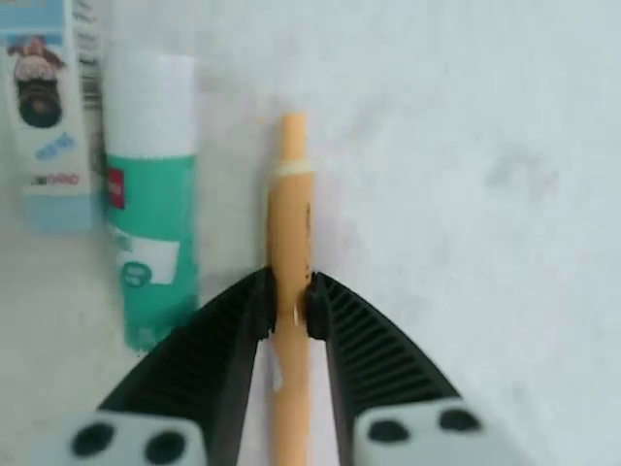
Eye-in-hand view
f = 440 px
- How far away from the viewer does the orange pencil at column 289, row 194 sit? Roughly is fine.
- 5 in
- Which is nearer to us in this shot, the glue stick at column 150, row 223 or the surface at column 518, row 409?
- the glue stick at column 150, row 223
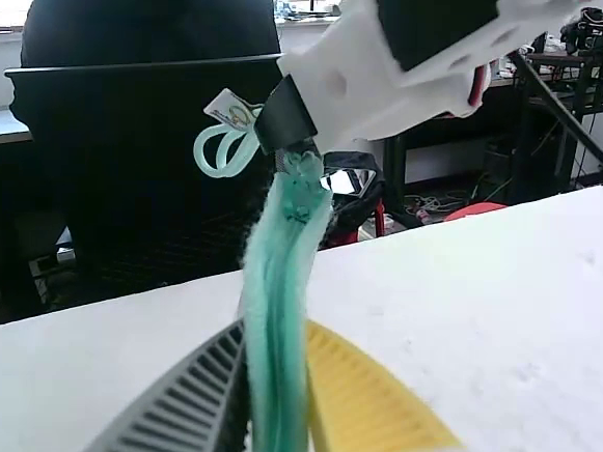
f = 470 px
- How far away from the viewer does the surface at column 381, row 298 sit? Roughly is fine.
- 16 in
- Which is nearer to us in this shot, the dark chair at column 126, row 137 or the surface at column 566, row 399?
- the surface at column 566, row 399
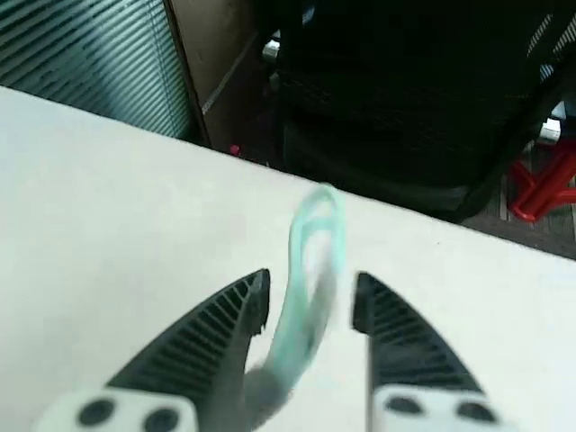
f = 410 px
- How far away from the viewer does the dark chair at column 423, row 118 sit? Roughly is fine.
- 22 in
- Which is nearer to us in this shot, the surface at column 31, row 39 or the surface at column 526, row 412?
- the surface at column 526, row 412
